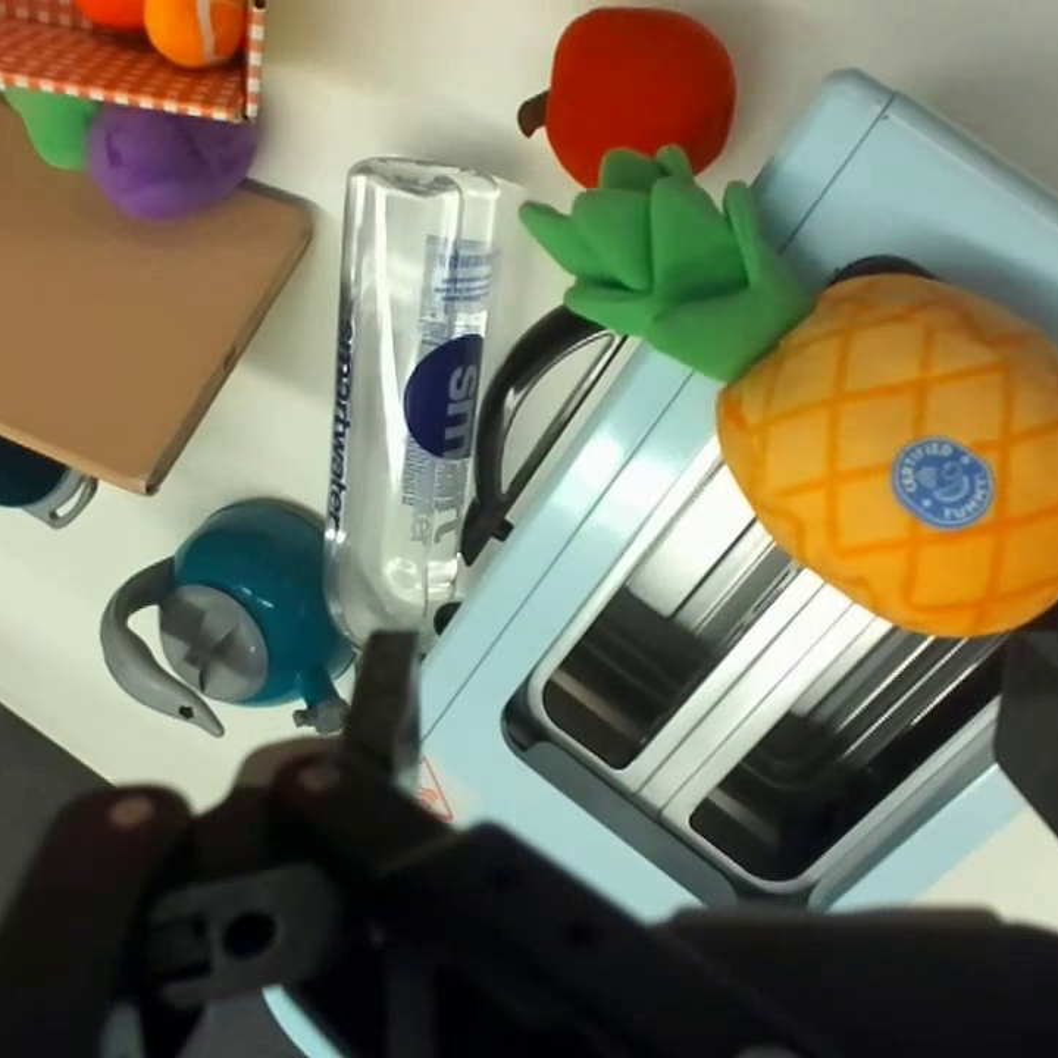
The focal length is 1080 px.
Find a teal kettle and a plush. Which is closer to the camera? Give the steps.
Teal kettle: at (257, 587), depth ≈ 59.0 cm
Plush: at (920, 456), depth ≈ 26.1 cm
Comparison: 26.1 < 59.0
Answer: plush
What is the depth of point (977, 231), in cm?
28.9
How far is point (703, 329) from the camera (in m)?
0.285
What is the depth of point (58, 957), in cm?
8.9
